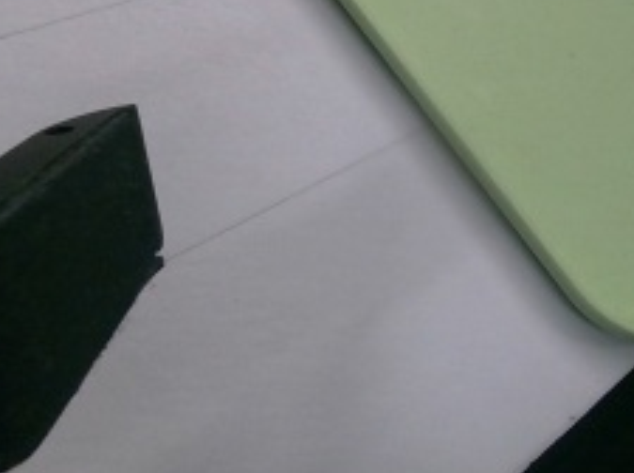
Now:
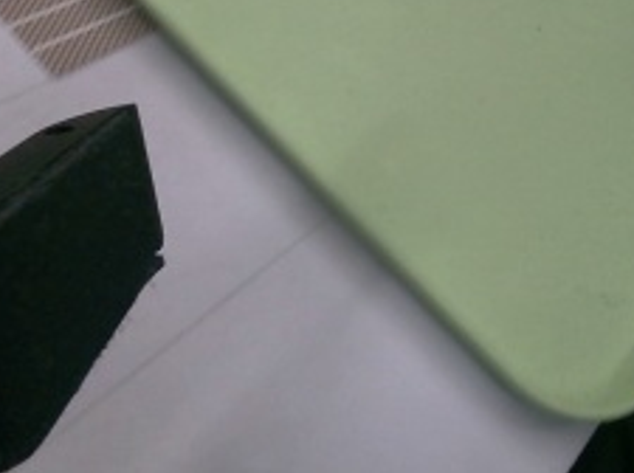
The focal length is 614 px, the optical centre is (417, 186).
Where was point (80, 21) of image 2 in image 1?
out of view
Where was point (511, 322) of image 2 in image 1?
[578, 247]
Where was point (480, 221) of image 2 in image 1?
[560, 156]
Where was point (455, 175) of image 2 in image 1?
[541, 114]
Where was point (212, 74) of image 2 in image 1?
out of view
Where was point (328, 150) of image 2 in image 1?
[431, 73]
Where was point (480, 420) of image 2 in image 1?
[539, 325]
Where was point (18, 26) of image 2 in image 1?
out of view
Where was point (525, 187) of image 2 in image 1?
[605, 136]
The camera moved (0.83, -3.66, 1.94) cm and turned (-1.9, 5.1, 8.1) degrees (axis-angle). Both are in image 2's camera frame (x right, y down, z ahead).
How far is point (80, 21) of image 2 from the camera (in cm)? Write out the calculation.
Same point in image 1: out of view, so can't triangulate
Depth ≈ 20.6 cm
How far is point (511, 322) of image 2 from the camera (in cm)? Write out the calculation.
Same point in image 1: (578, 247)
Lens distortion: small
Corrected for the turn = (578, 247) rotated by (1.9, -5.1, -8.1) degrees = (526, 207)
Parallax in y = 207 - 322 = -115 px
Pixels from centre = 207 - 186 = 21 px
Depth = (focal length · move down - pixels from centre · move ahead) / parallax = (614 · (-3.66) - 21 · 1.94) / (-115) = (-2247.24 - 40.74) / (-115) = -2287.98 / (-115) = 19.9 cm
